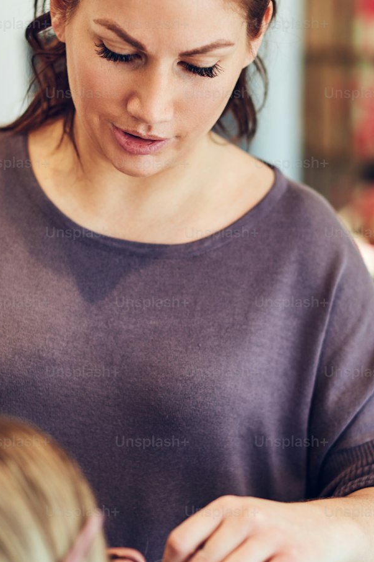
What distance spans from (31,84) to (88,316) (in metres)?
0.40

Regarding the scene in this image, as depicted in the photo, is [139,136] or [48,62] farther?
[48,62]

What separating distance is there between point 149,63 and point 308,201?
0.35m

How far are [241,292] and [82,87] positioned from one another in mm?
334

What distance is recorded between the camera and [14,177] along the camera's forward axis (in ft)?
4.28

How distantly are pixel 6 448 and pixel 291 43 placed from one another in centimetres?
372

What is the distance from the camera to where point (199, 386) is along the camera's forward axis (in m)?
1.21

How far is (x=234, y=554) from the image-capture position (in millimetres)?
885

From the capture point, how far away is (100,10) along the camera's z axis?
1.06 meters

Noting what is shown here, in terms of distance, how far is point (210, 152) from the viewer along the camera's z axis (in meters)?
1.34

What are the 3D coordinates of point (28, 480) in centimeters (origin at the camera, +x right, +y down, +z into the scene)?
(-13, 17, 81)

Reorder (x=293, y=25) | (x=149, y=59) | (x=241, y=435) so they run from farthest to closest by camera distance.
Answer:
(x=293, y=25)
(x=241, y=435)
(x=149, y=59)

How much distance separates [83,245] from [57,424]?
0.23 meters

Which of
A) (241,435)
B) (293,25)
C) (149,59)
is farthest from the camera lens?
(293,25)

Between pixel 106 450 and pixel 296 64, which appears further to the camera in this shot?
pixel 296 64

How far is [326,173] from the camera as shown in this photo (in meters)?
4.64

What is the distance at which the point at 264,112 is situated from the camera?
160 inches

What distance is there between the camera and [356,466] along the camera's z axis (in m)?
1.18

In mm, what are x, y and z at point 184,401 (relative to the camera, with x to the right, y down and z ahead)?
(-3, 150, 1204)

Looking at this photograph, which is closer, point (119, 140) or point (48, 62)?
point (119, 140)

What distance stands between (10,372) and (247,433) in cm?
31

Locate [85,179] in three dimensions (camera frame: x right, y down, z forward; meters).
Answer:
(-0.14, -0.14, 1.29)

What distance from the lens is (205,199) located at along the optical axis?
130 centimetres
